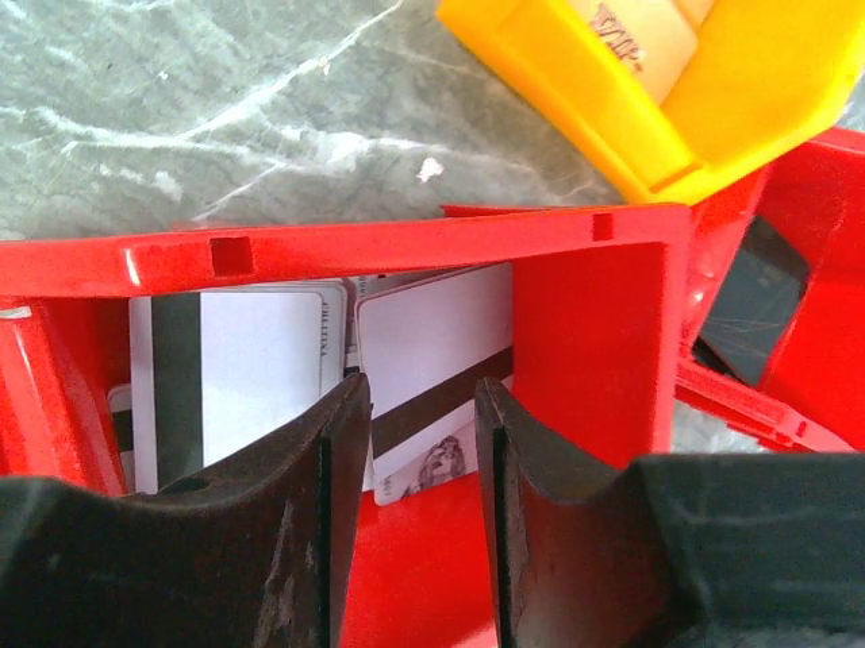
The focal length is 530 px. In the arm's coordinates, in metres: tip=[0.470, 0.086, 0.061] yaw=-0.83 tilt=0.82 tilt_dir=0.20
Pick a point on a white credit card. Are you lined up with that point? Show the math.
White credit card: at (434, 336)
Going straight down, the gripper lands at: (379, 348)
Offset right in the image ≈ 0.023 m
Offset up in the image ≈ 0.001 m
Image right, in the arm's axes = (cos(yaw), sin(yaw)) = (cos(-0.83), sin(-0.83)) = (0.675, -0.738)
Image up, in the arm's axes = (-sin(yaw), cos(yaw)) = (0.738, 0.675)
Move = offset right · image right + offset up · image up = 0.023 · (0.675, -0.738) + 0.001 · (0.738, 0.675) = (0.016, -0.016) m
Goal = tip + move = (0.470, 0.086) + (0.016, -0.016) = (0.486, 0.070) m
Length of the move = √(0.016² + (-0.016)²) = 0.023 m
Lined up (within 0.02 m)? 0.023 ≥ 0.02, so no
